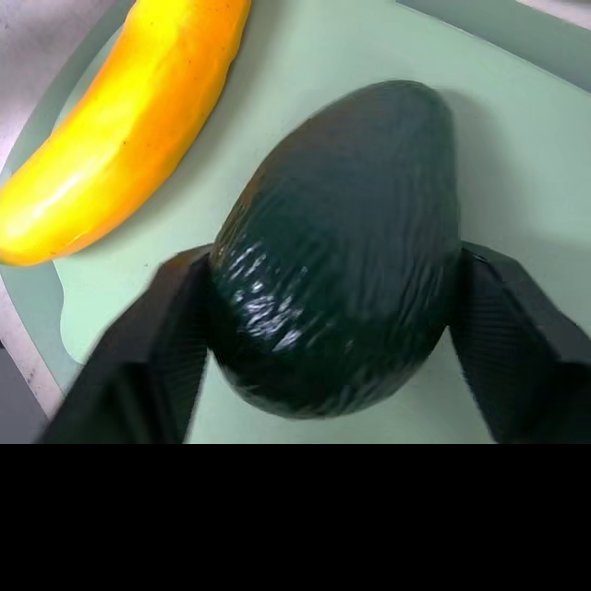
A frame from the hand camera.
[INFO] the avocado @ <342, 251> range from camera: 6.6 centimeters
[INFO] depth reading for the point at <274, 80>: 14.0 centimeters
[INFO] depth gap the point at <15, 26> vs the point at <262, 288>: 14.2 centimeters
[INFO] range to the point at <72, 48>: 19.0 centimeters
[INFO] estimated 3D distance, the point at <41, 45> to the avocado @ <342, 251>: 22.4 centimeters
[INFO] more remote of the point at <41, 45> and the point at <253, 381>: the point at <41, 45>
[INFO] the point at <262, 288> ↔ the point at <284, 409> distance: 2.5 centimeters
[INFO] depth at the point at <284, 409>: 7.0 centimeters
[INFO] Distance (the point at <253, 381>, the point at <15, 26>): 25.4 centimeters
